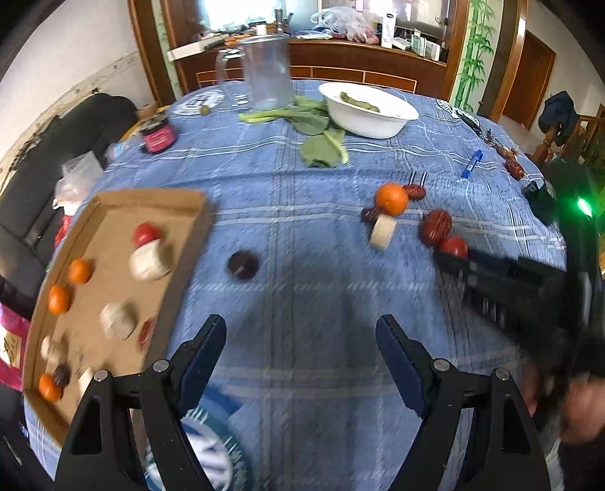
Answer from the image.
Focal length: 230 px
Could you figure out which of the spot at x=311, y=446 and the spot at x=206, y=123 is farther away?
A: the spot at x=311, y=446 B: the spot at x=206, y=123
B
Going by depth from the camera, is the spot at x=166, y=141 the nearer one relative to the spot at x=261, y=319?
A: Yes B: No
B
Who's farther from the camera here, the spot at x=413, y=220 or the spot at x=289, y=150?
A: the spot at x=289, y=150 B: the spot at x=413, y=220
A
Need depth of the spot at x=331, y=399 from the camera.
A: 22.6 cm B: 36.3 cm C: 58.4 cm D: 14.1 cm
D
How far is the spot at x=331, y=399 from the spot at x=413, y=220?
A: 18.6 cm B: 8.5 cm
A
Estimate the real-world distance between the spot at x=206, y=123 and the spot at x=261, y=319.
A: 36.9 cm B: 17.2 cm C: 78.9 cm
A
